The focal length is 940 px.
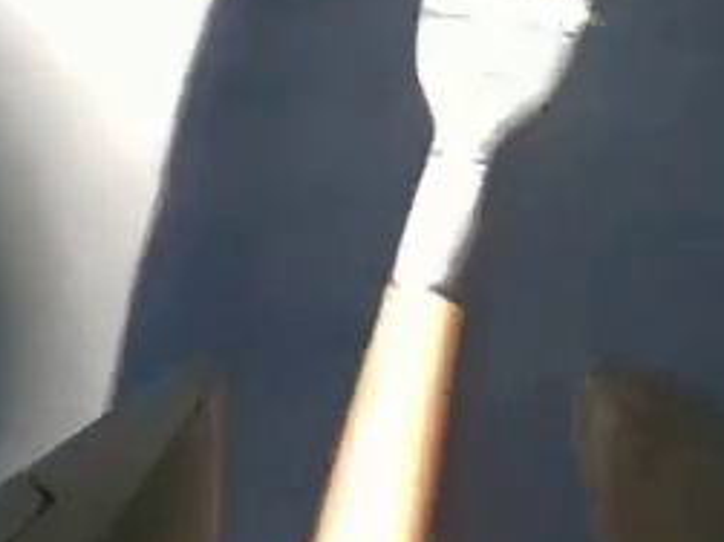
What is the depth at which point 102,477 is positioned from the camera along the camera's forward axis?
0.073 m

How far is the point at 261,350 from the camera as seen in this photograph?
0.546 feet

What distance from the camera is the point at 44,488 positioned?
0.071 m

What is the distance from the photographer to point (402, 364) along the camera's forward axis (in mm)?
152

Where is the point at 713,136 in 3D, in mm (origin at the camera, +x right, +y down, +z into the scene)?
(52, -20, 141)

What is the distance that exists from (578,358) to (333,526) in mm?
49

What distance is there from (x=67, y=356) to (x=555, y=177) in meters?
0.101

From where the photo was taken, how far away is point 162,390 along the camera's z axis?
0.094 m

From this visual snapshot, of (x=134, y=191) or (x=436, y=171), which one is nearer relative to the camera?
(x=436, y=171)

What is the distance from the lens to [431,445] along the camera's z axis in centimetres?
15.4

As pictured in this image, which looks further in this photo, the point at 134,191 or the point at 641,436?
the point at 134,191

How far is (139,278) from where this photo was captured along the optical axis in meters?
0.177

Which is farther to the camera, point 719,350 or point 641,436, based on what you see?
point 719,350

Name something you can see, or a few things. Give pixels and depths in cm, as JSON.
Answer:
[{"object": "orange-handled fork", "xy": [431, 252], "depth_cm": 15.3}]

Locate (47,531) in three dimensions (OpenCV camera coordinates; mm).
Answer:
(-22, 18, 65)

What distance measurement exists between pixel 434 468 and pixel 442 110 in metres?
0.058

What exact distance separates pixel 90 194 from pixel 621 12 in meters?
0.102

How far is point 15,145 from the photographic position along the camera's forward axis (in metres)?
0.186
